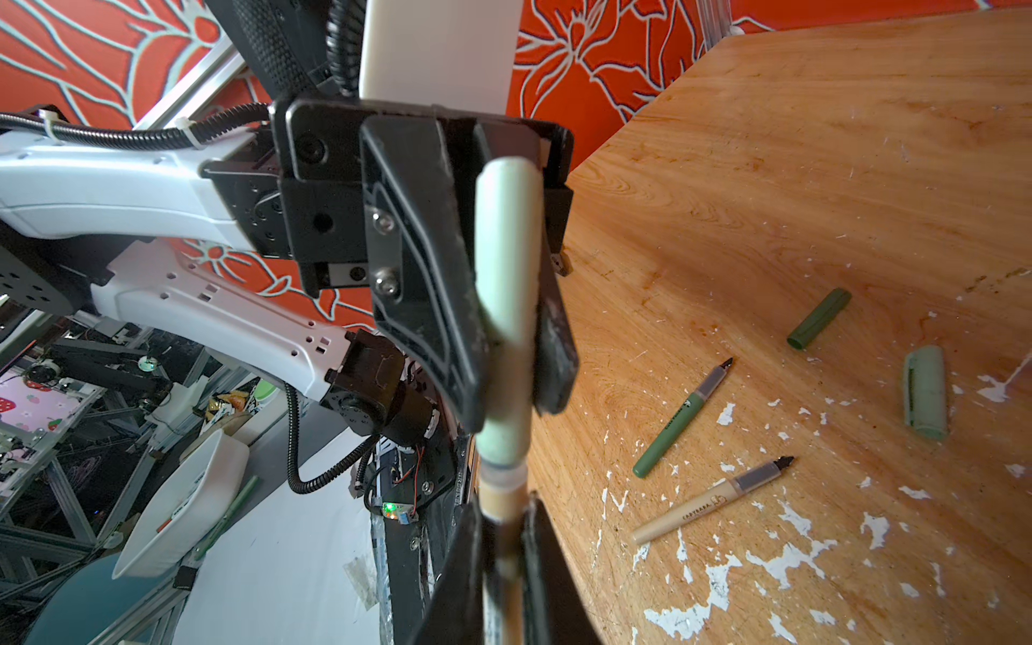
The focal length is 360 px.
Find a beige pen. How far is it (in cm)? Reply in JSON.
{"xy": [765, 473], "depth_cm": 24.9}
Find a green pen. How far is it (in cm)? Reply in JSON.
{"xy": [704, 391], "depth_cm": 30.2}
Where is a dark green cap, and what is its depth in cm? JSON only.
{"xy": [833, 303], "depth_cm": 28.4}
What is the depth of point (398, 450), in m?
0.463
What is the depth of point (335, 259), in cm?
12.7
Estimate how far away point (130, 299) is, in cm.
29.2
